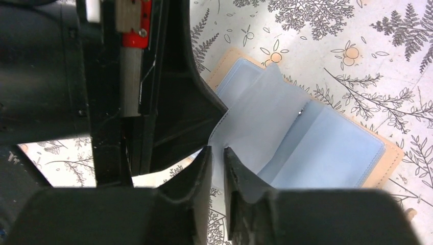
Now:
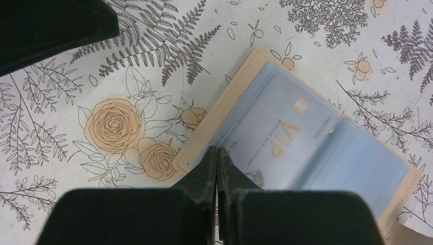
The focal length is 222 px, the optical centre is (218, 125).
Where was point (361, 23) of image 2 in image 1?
[347, 15]
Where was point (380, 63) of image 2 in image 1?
[370, 48]
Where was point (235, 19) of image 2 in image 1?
[231, 26]
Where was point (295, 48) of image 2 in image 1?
[282, 44]
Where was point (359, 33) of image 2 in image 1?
[346, 23]
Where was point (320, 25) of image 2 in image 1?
[306, 21]
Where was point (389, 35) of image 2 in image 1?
[378, 21]
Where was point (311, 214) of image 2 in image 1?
on the gripper
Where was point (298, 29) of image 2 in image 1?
[285, 28]
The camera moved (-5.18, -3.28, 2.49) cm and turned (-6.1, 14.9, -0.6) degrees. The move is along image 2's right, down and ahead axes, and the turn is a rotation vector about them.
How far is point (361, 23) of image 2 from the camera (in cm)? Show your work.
Same point in image 1: (347, 15)
Lens distortion: small
With the camera's turn undone = (347, 15) rotated by (6.1, -14.9, 0.6) degrees = (285, -1)
Parallax in x = 285 - 361 = -76 px
Pixels from centre = 285 - 218 = 67 px
Depth = (focal length × move right - pixels from centre × move ahead) / parallax = (222 × (-5.18) - 67 × 2.49) / (-76) = (-1149.96 - 166.83) / (-76) = -1316.79 / (-76) = 17.3 cm
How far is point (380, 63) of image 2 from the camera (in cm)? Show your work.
Same point in image 1: (370, 48)
Lens distortion: small
With the camera's turn undone = (370, 48) rotated by (6.1, -14.9, 0.6) degrees = (301, 34)
Parallax in x = 301 - 380 = -79 px
Pixels from centre = 301 - 218 = 83 px
Depth = (focal length × move right - pixels from centre × move ahead) / parallax = (222 × (-5.18) - 83 × 2.49) / (-79) = (-1149.96 - 206.67) / (-79) = -1356.63 / (-79) = 17.2 cm
